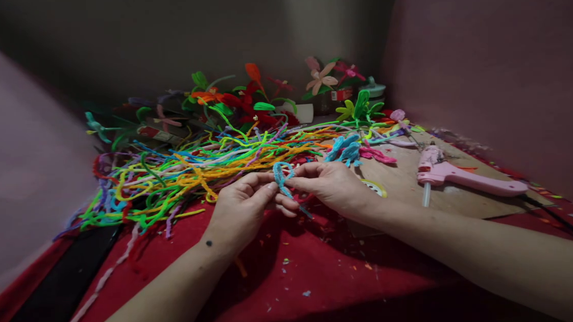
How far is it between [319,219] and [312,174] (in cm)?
9.6

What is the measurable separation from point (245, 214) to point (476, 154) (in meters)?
0.402

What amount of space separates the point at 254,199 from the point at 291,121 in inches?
14.59

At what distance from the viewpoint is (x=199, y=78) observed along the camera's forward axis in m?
0.384

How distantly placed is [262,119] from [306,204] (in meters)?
0.290

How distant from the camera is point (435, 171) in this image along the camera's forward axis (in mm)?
234

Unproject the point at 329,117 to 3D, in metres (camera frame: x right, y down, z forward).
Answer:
(0.132, -0.176, 0.490)

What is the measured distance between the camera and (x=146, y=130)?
0.429 metres

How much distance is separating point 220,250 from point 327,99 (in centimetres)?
54.9

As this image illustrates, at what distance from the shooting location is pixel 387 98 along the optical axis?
0.418m

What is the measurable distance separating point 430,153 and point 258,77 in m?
0.437

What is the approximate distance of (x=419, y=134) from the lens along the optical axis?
346 mm

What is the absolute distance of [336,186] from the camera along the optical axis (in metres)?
0.170

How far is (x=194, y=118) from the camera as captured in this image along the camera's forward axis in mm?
461

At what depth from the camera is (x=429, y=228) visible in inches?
5.54

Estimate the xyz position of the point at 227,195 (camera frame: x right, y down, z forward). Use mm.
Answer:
(-66, 50, 183)

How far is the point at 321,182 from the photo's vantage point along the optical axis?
18.1 cm

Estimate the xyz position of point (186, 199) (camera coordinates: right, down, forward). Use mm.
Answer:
(-184, 94, 305)
